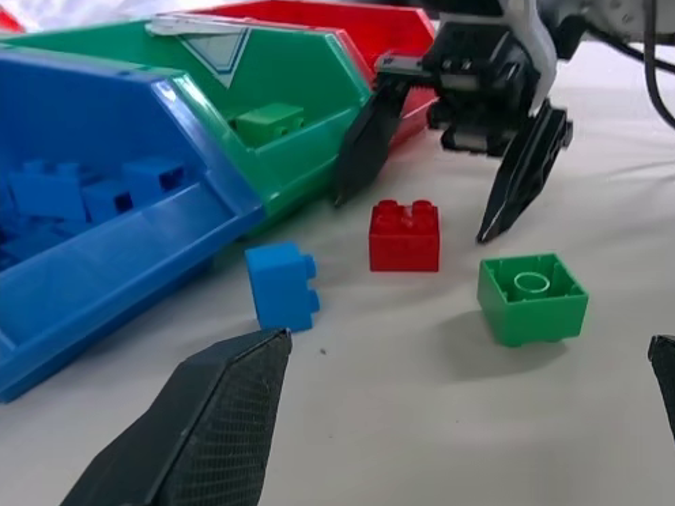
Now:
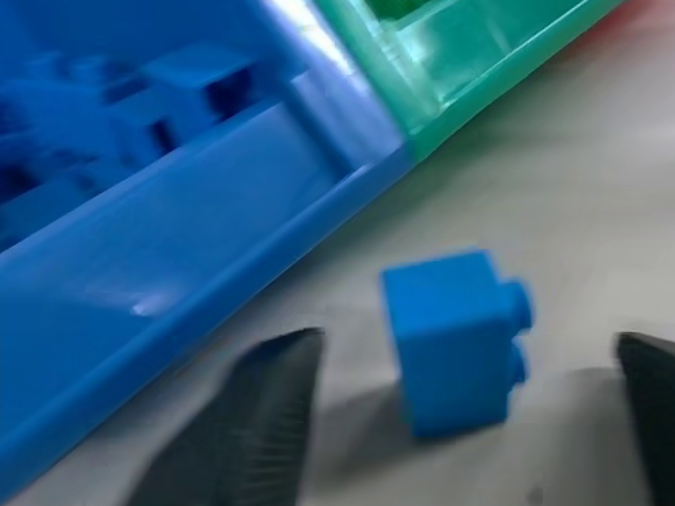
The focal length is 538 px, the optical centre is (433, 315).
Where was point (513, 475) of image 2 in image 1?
[316, 348]
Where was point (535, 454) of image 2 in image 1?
[327, 340]
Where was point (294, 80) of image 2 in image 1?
[205, 173]
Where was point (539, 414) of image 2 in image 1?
[330, 326]
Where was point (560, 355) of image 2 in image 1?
[342, 305]
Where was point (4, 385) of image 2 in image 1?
[68, 289]
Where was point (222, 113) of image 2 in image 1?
[164, 185]
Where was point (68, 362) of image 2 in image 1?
[97, 283]
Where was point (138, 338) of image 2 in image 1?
[130, 277]
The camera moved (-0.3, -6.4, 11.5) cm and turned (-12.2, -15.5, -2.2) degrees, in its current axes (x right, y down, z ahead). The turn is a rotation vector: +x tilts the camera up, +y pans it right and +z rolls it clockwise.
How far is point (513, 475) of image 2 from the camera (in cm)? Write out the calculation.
Same point in image 1: (316, 348)
Lens distortion: small
With the camera's turn undone = (316, 348) rotated by (12.2, 15.5, 2.2) degrees = (464, 231)
Disparity in y = 231 − 475 = -244 px
Pixels from centre = 231 − 315 = -84 px
Depth = (focal length × move down − pixels from centre × move ahead) ÷ disparity = (538 × (-6.4) − (-84) × 11.5) ÷ (-244) = (-3443.2 − (-966)) ÷ (-244) = -2477.2 ÷ (-244) = 10.2 cm
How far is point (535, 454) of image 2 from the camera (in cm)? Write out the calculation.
Same point in image 1: (327, 340)
Lens distortion: small
With the camera's turn undone = (327, 340) rotated by (12.2, 15.5, 2.2) degrees = (475, 223)
Disparity in y = 223 − 454 = -231 px
Pixels from centre = 223 − 315 = -92 px
Depth = (focal length × move down − pixels from centre × move ahead) ÷ disparity = (538 × (-6.4) − (-92) × 11.5) ÷ (-231) = (-3443.2 − (-1058)) ÷ (-231) = -2385.2 ÷ (-231) = 10.3 cm
